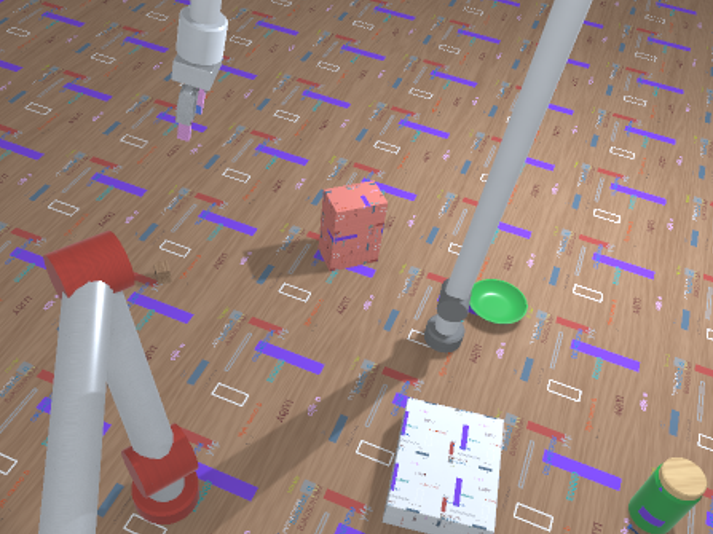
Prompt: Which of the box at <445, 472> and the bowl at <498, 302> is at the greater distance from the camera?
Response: bowl

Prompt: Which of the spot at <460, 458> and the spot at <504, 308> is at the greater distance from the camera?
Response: spot at <504, 308>

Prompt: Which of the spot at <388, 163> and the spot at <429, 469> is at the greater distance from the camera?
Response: spot at <388, 163>

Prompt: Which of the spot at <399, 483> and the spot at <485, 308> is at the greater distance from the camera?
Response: spot at <485, 308>

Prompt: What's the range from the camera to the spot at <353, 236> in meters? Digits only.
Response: 1.36

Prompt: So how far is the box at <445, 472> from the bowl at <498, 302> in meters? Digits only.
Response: 0.43

